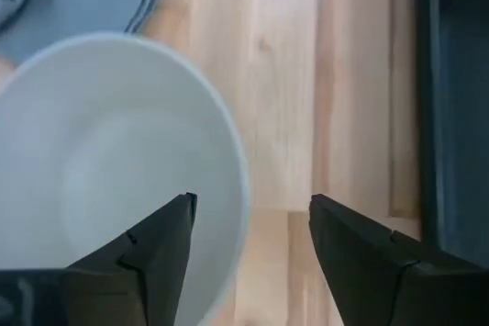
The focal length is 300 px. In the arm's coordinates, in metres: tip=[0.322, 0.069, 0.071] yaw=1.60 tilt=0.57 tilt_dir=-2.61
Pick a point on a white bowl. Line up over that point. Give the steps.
White bowl: at (106, 136)
Going straight down, the gripper lands at: (284, 206)
Error right in the picture ≈ -0.127 m
Error up in the picture ≈ 0.050 m
Picture right, in the arm's axes = (cos(yaw), sin(yaw)) = (cos(1.60), sin(1.60)) = (-0.029, 1.000)
Picture up, in the arm's axes = (-sin(yaw), cos(yaw)) = (-1.000, -0.029)
Move = error right * picture right + error up * picture up = -0.127 * (-0.029, 1.000) + 0.050 * (-1.000, -0.029) = (-0.046, -0.128) m
Goal = tip + move = (0.322, 0.069) + (-0.046, -0.128) = (0.276, -0.059) m
Distance to move = sqrt((-0.046)^2 + (-0.128)^2) = 0.136 m
Lined up before moving (within 0.02 m)? 0.136 >= 0.02, so no
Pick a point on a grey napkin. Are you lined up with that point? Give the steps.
Grey napkin: at (21, 22)
Going straight down, the gripper lands at: (284, 206)
Error right in the picture ≈ -0.203 m
Error up in the picture ≈ 0.144 m
Picture right, in the arm's axes = (cos(yaw), sin(yaw)) = (cos(1.60), sin(1.60)) = (-0.029, 1.000)
Picture up, in the arm's axes = (-sin(yaw), cos(yaw)) = (-1.000, -0.029)
Move = error right * picture right + error up * picture up = -0.203 * (-0.029, 1.000) + 0.144 * (-1.000, -0.029) = (-0.138, -0.207) m
Goal = tip + move = (0.322, 0.069) + (-0.138, -0.207) = (0.184, -0.138) m
Distance to move = sqrt((-0.138)^2 + (-0.207)^2) = 0.249 m
Lined up (within 0.02 m)? 0.249 >= 0.02, so no
